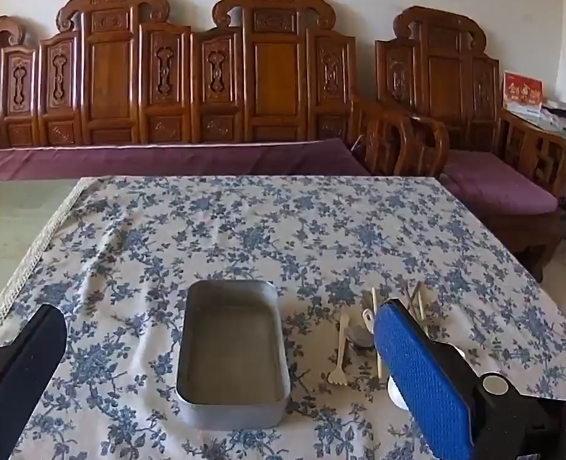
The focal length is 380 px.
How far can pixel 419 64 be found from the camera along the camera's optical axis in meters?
1.54

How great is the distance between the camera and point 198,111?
1.49 m

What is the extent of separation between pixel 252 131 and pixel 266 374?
1.24m

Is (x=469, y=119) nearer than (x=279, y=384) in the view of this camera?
No

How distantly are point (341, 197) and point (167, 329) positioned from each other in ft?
1.77

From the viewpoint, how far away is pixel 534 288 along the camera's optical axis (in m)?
0.62

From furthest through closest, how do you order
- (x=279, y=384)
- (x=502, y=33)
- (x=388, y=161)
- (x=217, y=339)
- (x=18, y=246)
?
(x=502, y=33) → (x=388, y=161) → (x=18, y=246) → (x=217, y=339) → (x=279, y=384)

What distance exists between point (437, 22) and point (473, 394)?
6.034ft

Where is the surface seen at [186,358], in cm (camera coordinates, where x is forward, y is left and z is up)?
(44.5, 11.5, -16.1)

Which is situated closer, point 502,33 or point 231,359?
point 231,359

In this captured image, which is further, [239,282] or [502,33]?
[502,33]

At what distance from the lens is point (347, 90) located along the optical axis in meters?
1.54

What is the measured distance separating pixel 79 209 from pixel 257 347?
51.7 cm

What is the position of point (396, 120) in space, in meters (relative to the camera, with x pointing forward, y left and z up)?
(1.104, -0.358, 0.326)

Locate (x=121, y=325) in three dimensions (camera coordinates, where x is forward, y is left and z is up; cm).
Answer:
(49.5, 22.4, -14.0)

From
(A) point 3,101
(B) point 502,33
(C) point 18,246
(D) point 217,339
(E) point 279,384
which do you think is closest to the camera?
(E) point 279,384

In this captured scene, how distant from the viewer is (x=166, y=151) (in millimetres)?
1415

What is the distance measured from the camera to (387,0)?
4.760 ft

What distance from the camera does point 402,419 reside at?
40.5cm

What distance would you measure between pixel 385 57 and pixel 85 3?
133.3 centimetres

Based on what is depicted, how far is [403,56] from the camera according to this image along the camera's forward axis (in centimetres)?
152.6

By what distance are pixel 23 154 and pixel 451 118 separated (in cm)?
193.2

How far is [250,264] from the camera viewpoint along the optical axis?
0.65 meters
